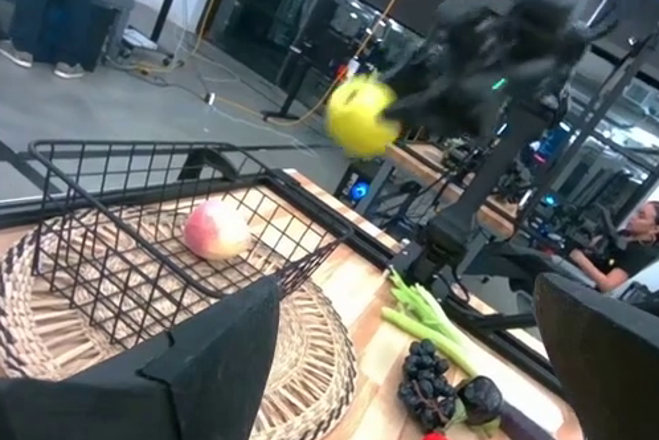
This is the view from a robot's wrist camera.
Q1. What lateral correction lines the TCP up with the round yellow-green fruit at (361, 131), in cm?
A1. left: 1.7 centimetres

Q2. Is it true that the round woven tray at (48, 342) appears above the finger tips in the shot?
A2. no

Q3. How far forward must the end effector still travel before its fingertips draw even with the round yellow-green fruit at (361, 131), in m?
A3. 0.329 metres

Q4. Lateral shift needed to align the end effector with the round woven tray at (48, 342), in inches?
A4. left: 10.6 inches

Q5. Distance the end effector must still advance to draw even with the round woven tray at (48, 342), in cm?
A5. 19.2 centimetres

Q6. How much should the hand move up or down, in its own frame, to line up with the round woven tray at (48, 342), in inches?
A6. down: 6.1 inches

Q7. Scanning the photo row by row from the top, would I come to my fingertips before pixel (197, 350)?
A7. yes

